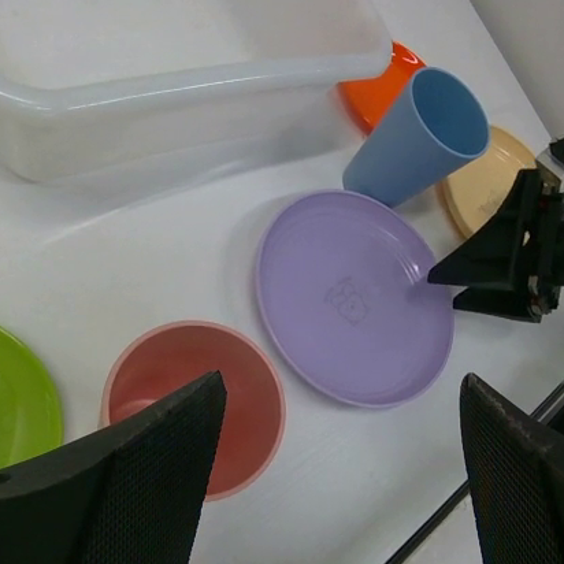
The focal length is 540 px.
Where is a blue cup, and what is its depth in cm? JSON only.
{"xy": [397, 158], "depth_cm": 46.2}
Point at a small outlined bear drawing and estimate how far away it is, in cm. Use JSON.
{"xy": [342, 295], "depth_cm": 48.0}
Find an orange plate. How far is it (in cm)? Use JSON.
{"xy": [367, 99], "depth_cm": 57.0}
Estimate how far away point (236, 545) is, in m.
0.363
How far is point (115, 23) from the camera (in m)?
0.441
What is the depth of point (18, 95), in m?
0.255
